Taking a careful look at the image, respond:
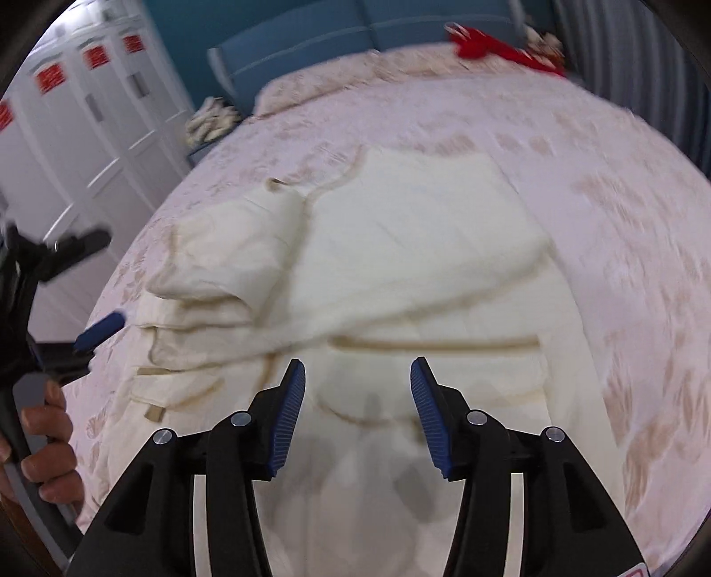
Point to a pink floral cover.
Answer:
[622,199]

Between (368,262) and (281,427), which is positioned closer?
(281,427)

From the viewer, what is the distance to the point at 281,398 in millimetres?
90

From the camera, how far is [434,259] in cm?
23.1

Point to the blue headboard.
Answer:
[333,26]

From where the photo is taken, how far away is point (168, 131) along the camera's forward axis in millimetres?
1285

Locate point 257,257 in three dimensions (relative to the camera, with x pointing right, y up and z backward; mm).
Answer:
(-91, 37, -238)

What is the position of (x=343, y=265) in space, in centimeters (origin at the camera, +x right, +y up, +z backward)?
(-1.3, 3.2, -26.4)

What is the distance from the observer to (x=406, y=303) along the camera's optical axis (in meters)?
0.21

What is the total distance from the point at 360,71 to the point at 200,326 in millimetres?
1291

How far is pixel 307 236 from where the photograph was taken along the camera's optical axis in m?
0.32

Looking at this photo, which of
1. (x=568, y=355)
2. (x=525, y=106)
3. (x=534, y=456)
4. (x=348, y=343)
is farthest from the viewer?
(x=525, y=106)

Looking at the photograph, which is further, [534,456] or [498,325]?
[498,325]

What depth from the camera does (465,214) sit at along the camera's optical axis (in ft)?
0.83

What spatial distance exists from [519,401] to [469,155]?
338 millimetres

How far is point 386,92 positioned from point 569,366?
1.04m

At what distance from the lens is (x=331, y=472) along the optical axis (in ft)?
0.49

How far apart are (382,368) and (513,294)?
0.374 feet

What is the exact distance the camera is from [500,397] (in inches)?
5.70
